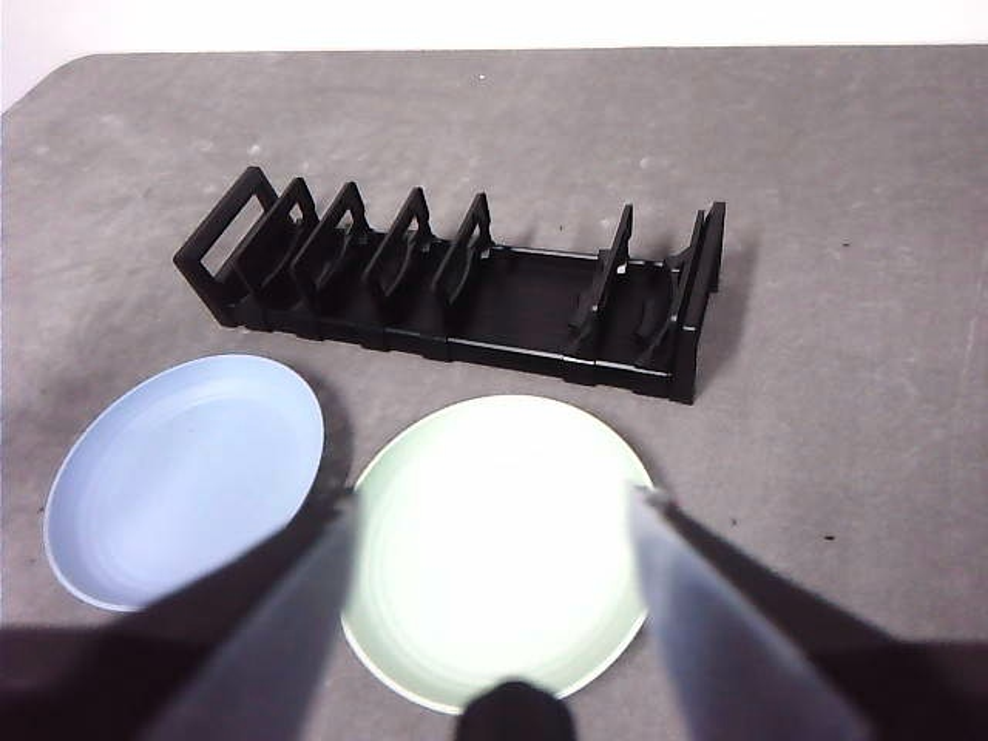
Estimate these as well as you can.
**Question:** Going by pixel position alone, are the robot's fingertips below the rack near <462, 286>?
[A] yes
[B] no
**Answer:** A

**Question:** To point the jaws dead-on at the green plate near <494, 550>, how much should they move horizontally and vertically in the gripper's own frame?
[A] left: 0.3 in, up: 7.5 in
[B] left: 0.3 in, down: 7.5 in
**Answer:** B

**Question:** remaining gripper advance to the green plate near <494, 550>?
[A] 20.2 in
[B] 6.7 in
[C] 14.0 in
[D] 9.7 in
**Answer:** D

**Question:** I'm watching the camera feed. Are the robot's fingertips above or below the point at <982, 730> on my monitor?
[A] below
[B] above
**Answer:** B

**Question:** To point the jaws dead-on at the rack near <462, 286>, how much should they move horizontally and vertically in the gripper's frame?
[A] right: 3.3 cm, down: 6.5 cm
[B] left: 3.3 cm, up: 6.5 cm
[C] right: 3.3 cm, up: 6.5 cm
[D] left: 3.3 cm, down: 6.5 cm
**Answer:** D

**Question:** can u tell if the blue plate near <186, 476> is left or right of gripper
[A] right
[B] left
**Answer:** B

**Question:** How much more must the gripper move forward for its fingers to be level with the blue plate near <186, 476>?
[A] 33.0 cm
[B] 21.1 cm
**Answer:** A

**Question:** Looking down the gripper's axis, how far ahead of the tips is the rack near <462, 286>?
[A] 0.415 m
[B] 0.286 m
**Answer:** A

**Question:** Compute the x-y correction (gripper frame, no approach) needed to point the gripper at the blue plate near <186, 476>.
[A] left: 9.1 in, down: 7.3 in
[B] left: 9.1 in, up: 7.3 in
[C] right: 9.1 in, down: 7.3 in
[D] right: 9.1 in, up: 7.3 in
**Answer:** A

